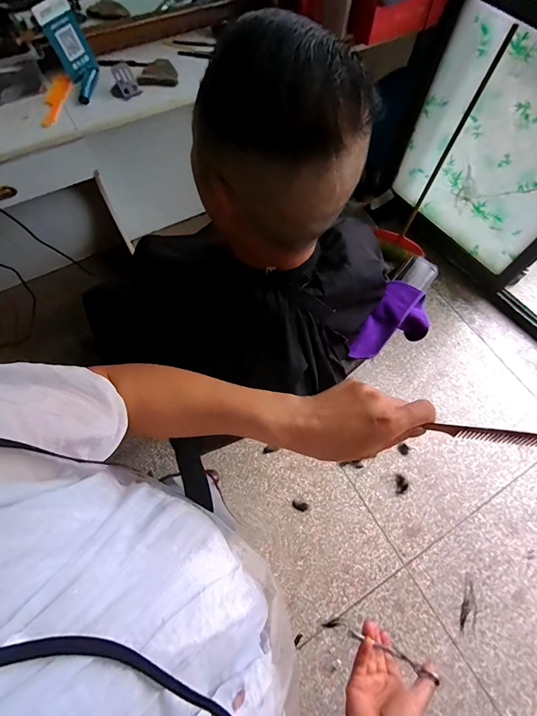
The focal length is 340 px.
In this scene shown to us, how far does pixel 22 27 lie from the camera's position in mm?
947

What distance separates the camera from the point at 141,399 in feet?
1.04

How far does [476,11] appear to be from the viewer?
3.744ft

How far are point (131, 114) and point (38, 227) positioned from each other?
19.65 inches

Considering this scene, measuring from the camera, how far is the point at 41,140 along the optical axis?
1014 millimetres

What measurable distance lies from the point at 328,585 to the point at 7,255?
1588 millimetres

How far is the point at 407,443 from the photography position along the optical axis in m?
1.36

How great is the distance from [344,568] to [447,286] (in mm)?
1350

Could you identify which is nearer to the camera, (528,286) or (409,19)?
(409,19)

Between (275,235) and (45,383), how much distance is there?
27.7 centimetres

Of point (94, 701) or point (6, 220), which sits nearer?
point (94, 701)

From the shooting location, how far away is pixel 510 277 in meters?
1.53

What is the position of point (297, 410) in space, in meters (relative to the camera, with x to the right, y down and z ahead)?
(0.026, 0.047, 0.304)

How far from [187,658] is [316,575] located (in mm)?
1156

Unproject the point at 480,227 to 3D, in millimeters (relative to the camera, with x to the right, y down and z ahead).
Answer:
(951, -586, 1526)

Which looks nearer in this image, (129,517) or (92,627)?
(92,627)

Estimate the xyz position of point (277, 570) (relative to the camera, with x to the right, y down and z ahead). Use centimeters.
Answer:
(3.2, 72.7, 116.3)

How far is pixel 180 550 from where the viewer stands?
9.17 inches

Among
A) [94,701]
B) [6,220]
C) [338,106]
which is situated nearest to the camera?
[94,701]

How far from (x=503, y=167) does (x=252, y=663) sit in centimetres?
173.6

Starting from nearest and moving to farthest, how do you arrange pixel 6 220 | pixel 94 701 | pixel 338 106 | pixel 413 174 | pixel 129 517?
pixel 94 701
pixel 129 517
pixel 338 106
pixel 6 220
pixel 413 174

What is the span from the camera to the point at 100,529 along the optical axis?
0.20 m

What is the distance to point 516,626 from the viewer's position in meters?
1.11
